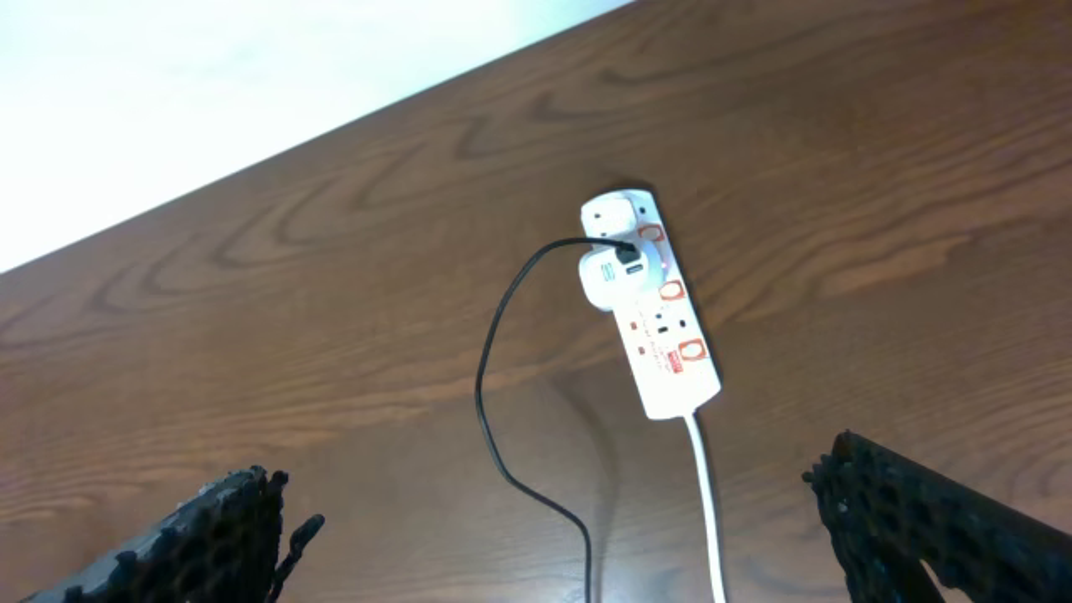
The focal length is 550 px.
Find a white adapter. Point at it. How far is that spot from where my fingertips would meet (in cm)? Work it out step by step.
Where the fingertips would meet: pixel (529, 498), depth ~ 9.5 cm
White adapter: pixel (639, 290), depth ~ 45.6 cm
Ahead = object depth - fingertip depth = 45.6 - 9.5 = 36.1 cm
Right of the fingertips ~ 9.1 cm
Down from the fingertips ~ -4.2 cm
Total distance = sqrt(ahead**2 + right**2 + down**2) = sqrt(36.1**2 + 9.1**2 + (-4.2)**2) = 37.5 cm
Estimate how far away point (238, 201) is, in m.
0.668
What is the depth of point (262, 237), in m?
0.645
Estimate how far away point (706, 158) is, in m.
0.511
